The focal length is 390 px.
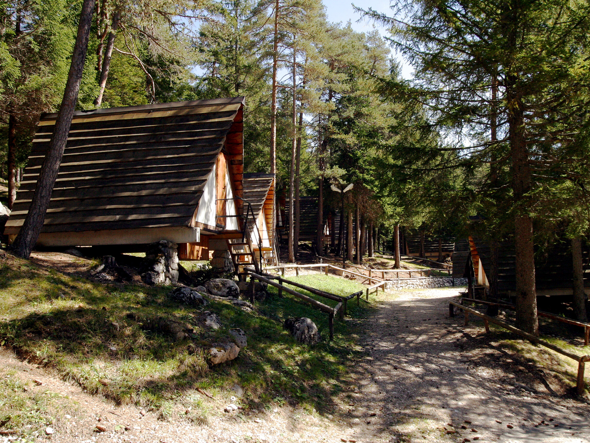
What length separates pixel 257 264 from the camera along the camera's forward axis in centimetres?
1146

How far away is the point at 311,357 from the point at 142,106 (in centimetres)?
891

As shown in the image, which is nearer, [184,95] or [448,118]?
[448,118]

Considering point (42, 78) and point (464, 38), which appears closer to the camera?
point (464, 38)

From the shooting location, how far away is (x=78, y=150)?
10.9 m

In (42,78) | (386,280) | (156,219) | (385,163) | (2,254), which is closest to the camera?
(2,254)

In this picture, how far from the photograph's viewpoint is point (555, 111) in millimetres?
9483

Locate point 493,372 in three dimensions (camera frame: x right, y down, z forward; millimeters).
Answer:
(4301, 3265, 8462)

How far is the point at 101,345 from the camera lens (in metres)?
5.28

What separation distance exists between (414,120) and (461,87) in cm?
175

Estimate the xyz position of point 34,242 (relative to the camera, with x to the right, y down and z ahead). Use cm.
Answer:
(-519, 42, 794)

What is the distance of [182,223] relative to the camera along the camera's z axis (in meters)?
9.05

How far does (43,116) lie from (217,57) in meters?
15.5

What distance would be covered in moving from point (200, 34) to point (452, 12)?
10.2 m

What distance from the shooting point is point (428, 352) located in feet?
32.0

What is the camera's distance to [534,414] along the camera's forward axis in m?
7.04

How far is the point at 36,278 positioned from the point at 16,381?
287cm

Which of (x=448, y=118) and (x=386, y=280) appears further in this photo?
(x=386, y=280)

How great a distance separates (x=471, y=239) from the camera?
15.3 metres

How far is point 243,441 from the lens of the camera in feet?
15.4

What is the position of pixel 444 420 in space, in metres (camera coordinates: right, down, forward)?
(2.42, 3.22, 6.36)

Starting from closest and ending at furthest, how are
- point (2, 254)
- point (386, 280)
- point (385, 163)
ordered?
point (2, 254), point (385, 163), point (386, 280)

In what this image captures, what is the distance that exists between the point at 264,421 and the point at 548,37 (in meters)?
9.47
